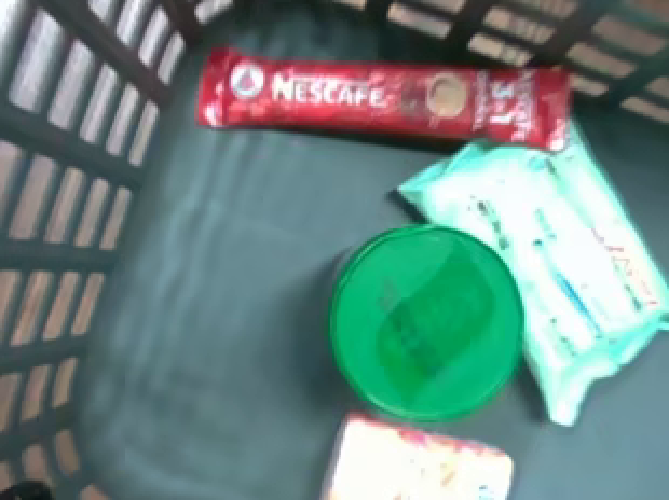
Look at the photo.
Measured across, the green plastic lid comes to 6 cm.
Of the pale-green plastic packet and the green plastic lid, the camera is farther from the pale-green plastic packet.
